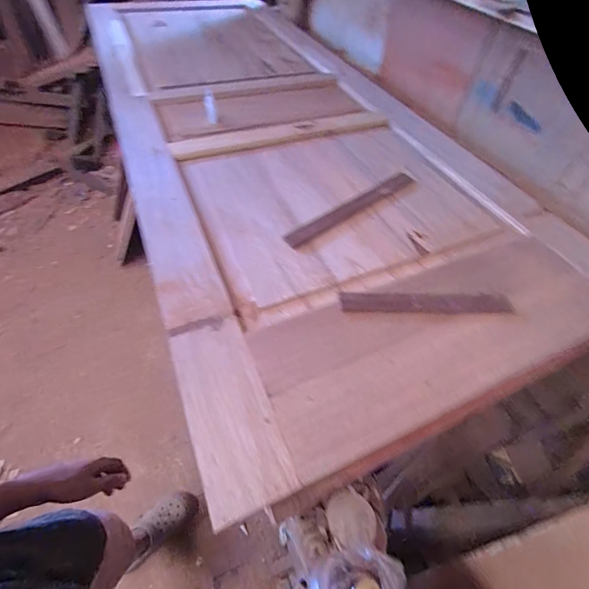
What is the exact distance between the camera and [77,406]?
61.91 inches

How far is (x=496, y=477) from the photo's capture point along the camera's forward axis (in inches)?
42.95

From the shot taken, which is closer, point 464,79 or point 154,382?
point 464,79

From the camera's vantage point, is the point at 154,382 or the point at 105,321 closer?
the point at 154,382

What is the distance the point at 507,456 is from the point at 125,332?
5.742 ft

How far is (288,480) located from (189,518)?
107.3cm

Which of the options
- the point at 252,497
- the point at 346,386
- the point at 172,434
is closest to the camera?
the point at 252,497

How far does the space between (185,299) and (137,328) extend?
4.786 ft

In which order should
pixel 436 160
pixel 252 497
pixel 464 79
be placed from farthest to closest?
pixel 464 79, pixel 436 160, pixel 252 497

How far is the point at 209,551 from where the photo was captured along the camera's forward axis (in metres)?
1.213

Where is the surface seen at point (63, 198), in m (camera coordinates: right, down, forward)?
(-1.510, -0.635, 2.247)

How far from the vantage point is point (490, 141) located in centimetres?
108.0

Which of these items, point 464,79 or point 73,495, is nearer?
point 73,495

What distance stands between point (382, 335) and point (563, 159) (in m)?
0.878

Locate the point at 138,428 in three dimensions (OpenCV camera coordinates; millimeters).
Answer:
(-655, 561, 1497)

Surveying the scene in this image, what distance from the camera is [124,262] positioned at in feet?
6.379

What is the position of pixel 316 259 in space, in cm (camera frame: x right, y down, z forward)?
(4.3, -6.6, 64.1)

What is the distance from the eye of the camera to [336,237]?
0.659 metres

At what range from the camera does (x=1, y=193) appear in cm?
220.8

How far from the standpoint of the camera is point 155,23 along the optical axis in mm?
1765

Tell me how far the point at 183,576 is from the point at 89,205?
2.139 meters

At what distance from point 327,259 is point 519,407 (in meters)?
0.914

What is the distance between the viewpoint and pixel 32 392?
1.601 meters
